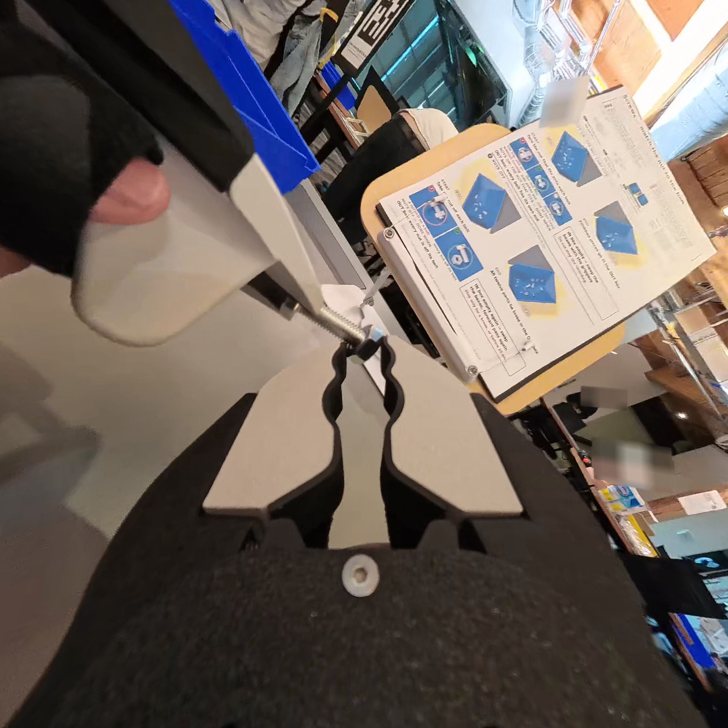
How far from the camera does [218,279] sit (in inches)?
3.45

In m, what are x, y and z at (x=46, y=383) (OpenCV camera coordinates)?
(-0.160, 0.010, 0.154)

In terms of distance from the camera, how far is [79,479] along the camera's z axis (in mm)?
146

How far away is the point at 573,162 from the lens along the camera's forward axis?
0.408 m

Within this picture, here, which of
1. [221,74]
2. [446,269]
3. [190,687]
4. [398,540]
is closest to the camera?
[190,687]

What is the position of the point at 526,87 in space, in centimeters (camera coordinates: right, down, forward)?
(216.9, -370.6, 408.6)

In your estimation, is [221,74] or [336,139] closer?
[221,74]

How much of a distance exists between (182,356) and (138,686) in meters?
0.215

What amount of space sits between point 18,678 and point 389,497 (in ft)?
0.506

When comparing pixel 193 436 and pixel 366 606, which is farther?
pixel 193 436

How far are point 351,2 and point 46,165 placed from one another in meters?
1.551

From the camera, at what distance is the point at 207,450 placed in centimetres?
7.5

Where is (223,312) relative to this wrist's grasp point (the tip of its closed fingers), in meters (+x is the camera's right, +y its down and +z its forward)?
(-0.126, -0.037, 0.132)

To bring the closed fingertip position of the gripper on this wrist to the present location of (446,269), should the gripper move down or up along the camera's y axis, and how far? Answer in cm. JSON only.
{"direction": "up", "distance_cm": 10.7}

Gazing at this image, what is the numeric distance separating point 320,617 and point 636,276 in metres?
0.537

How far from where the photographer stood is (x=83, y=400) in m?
0.163

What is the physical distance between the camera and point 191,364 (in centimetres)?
22.4

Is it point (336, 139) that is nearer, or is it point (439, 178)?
point (439, 178)

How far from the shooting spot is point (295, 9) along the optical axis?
3.265ft

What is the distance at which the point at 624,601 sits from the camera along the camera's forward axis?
0.050 metres

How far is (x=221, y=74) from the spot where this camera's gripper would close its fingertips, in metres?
0.494

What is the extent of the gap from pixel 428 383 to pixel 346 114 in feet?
10.391

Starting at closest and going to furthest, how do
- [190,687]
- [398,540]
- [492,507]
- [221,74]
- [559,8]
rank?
[190,687] < [492,507] < [398,540] < [221,74] < [559,8]

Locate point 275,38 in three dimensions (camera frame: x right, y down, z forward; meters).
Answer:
(-0.303, -1.108, 1.040)

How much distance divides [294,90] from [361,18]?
0.299 meters

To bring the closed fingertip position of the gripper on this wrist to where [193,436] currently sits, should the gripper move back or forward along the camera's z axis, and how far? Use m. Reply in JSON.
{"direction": "forward", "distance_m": 0.056}

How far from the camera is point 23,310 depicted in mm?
162
